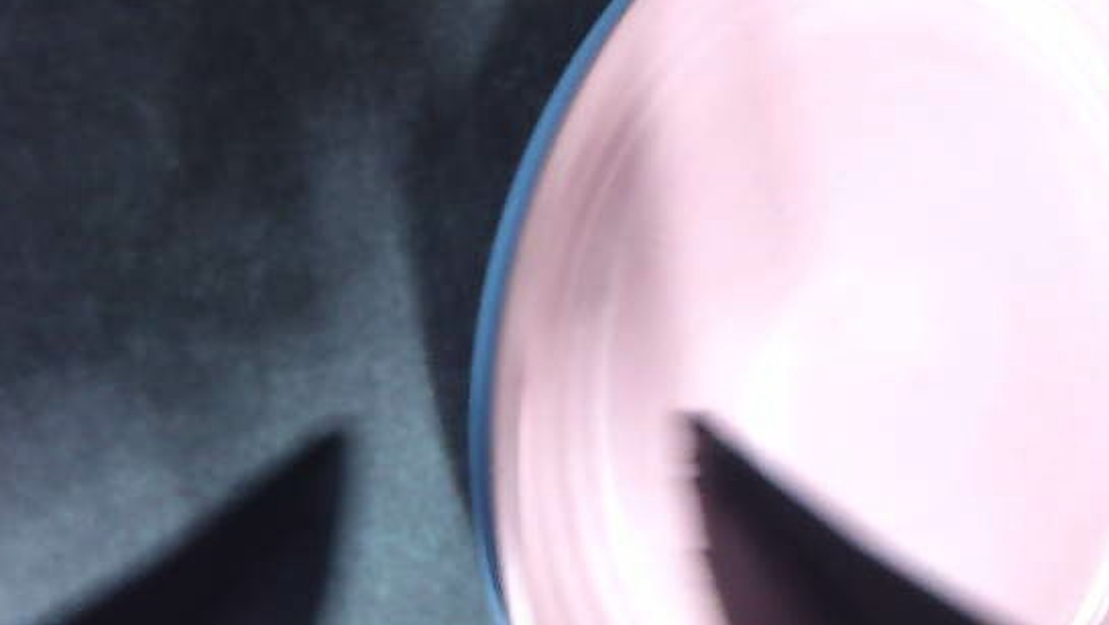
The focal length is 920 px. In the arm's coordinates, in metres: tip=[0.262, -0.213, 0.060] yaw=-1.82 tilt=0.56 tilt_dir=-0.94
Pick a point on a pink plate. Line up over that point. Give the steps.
Pink plate: pixel (871, 243)
Where the gripper would land: (482, 424)
Error right in the picture ≈ 0.087 m
Error up in the picture ≈ 0.028 m
Picture right, in the arm's axes = (cos(yaw), sin(yaw)) = (cos(-1.82), sin(-1.82)) = (-0.247, -0.969)
Picture up, in the arm's axes = (-sin(yaw), cos(yaw)) = (0.969, -0.247)
Move = error right * picture right + error up * picture up = 0.087 * (-0.247, -0.969) + 0.028 * (0.969, -0.247) = (0.006, -0.091) m
New position = tip + move = (0.262, -0.213) + (0.006, -0.091) = (0.268, -0.304) m
Distance to move = sqrt(0.006^2 + (-0.091)^2) = 0.091 m
Already lined up (within 0.02 m)? 0.091 >= 0.02, so no
